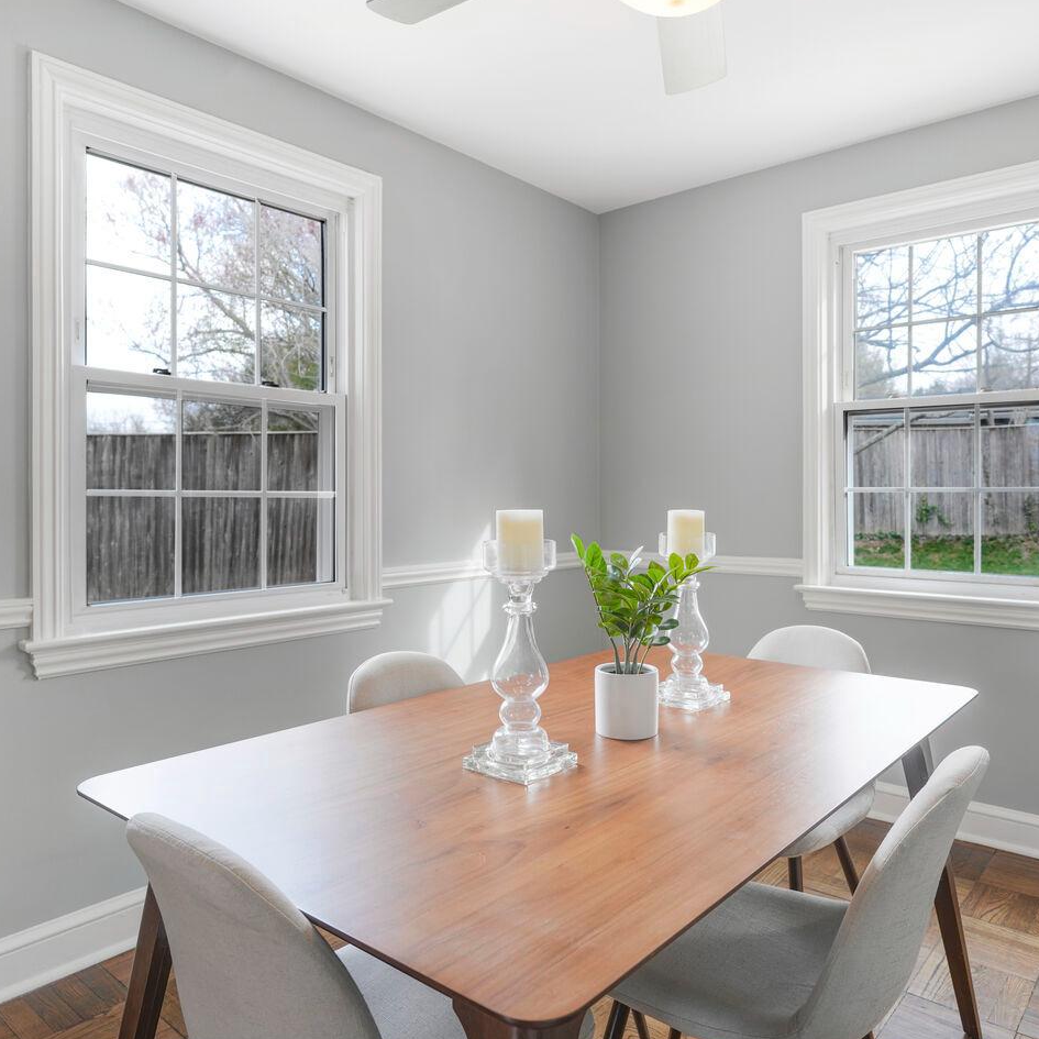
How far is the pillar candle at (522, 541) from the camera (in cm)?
129.1
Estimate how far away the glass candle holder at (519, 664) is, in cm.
129.1
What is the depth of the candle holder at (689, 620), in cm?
170.3
